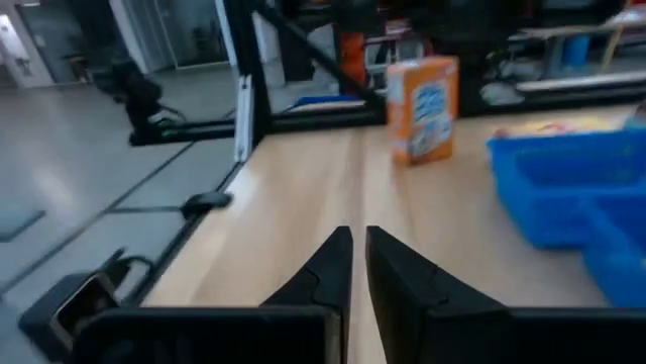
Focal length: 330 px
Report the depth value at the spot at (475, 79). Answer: 0.528 meters
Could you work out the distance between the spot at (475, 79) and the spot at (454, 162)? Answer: 0.199 meters
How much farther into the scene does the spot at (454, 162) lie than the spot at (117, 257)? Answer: 0.146 meters
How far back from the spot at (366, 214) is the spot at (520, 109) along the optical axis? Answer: 0.192 meters
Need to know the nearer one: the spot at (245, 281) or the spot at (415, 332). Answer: The spot at (415, 332)
